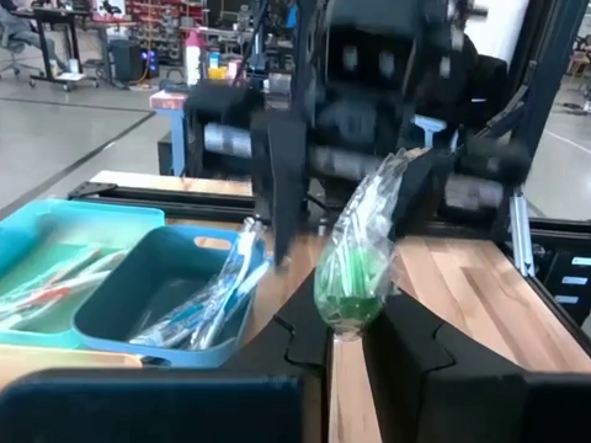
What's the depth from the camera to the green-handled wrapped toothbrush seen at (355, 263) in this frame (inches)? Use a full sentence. The z-distance from the camera to the green-handled wrapped toothbrush seen at (355, 263) is 3.2 in.
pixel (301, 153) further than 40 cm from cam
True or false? False
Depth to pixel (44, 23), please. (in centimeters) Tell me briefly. The distance from the camera to pixel (44, 23) is 518.6 cm.
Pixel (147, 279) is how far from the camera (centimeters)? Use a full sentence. From the viewpoint of this photo, pixel (147, 279) is 48.0 cm away.
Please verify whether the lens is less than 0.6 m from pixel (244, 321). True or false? True
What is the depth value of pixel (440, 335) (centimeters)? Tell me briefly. The z-distance from the camera to pixel (440, 335) is 6.7 cm.
